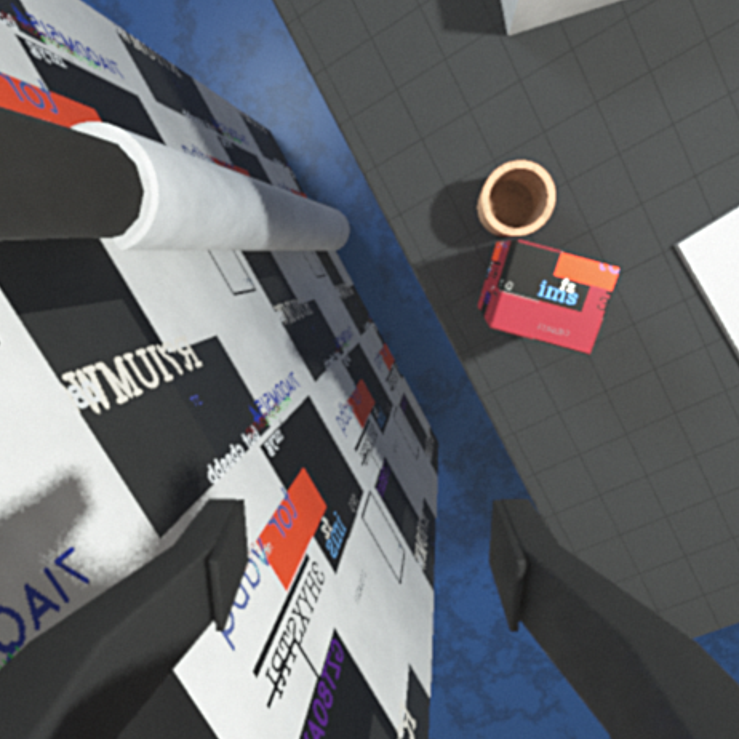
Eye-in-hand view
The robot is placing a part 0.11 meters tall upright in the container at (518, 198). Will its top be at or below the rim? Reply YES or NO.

NO

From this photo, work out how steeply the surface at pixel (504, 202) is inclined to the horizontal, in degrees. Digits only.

0

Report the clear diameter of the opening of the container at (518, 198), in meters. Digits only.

0.03

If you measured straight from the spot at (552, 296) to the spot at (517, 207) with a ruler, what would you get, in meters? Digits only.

0.12

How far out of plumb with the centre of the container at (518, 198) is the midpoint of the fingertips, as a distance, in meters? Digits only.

0.11

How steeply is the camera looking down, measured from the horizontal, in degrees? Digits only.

75

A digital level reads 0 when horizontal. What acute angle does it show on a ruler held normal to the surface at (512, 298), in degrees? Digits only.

90

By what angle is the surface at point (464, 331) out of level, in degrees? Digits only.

0

